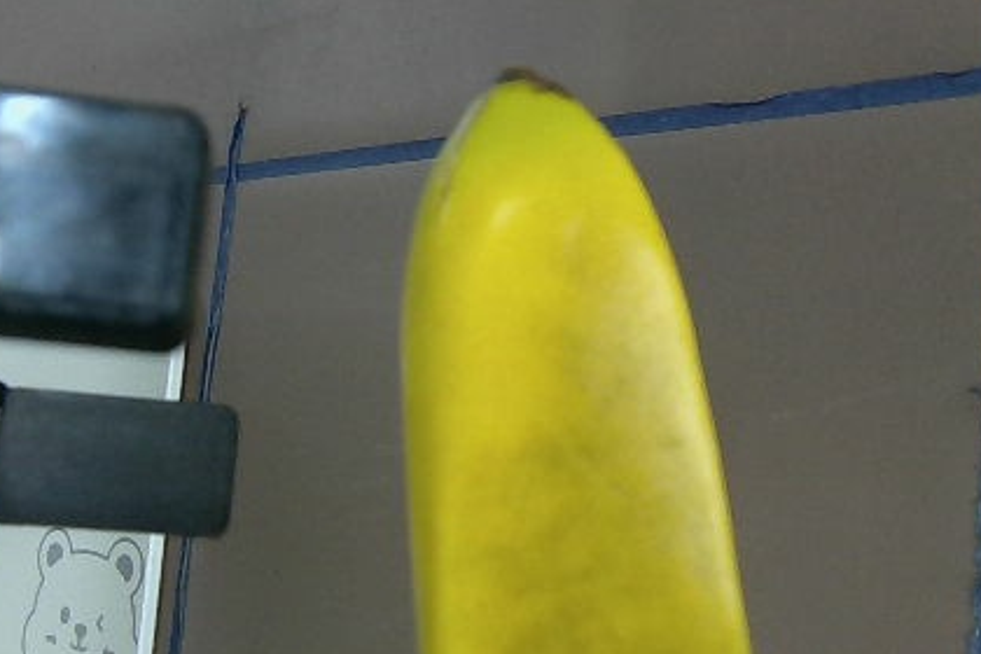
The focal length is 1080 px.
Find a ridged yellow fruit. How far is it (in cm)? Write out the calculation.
Position in the image: (578, 594)
Endpoints: (411, 533), (728, 510)
Apparent span = √((728 - 411)² + (533 - 510)²) = 318 px
Real span ≈ 3.5 cm
Distance = focal length × real span / apparent span = 1080 × 3.5 / 318 = 11.9 cm
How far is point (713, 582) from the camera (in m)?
0.12
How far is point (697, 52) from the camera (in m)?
0.45
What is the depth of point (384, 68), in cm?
54.5
